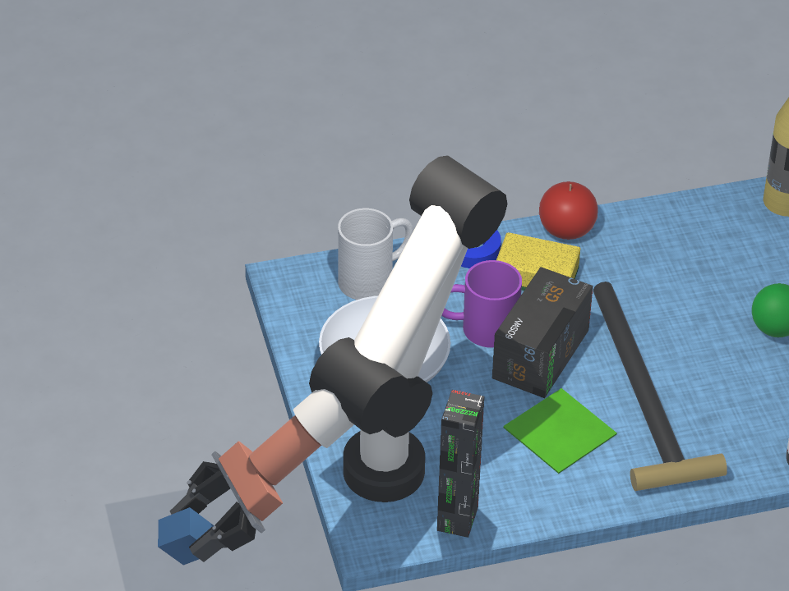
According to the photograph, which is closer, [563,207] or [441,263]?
[441,263]

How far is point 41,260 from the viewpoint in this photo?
463.4 centimetres

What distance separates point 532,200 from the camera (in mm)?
4762

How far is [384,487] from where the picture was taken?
9.921 ft

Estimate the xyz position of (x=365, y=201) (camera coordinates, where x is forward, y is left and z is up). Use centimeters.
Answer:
(475.4, 5.3, 17.0)

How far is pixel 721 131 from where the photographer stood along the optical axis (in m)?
4.903

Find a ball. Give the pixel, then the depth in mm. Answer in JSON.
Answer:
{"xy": [772, 310], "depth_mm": 3202}

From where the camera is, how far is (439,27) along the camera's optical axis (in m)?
5.108

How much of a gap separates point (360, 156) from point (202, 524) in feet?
6.828

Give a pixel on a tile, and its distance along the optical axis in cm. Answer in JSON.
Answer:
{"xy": [560, 430], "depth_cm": 312.7}

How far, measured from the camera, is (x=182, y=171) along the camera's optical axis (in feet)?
15.763

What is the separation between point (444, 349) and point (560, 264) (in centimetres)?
20.4

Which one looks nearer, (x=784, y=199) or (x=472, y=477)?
(x=472, y=477)

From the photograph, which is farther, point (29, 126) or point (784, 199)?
point (29, 126)

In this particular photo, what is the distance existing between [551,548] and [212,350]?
1551 millimetres

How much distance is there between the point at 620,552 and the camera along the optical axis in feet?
13.725

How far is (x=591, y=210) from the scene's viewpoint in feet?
10.914

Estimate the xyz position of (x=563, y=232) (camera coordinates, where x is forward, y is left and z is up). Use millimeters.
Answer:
(3329, -214, 80)

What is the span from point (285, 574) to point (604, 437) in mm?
1137
